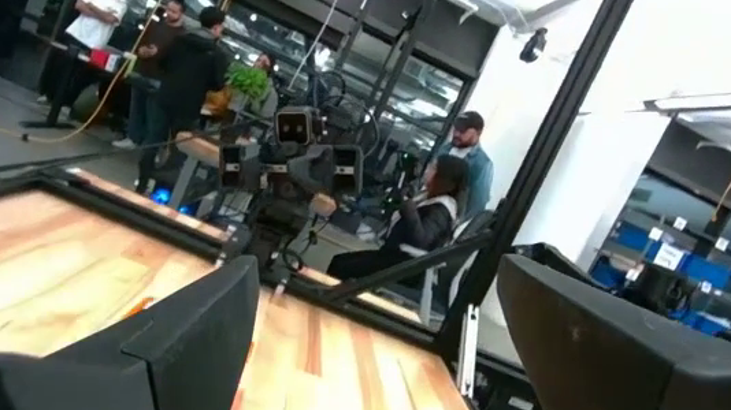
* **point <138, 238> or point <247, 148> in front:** point <247, 148>
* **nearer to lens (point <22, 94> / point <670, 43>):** point <670, 43>
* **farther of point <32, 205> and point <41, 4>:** point <41, 4>
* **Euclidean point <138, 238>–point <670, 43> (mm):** 3634
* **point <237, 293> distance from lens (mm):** 90
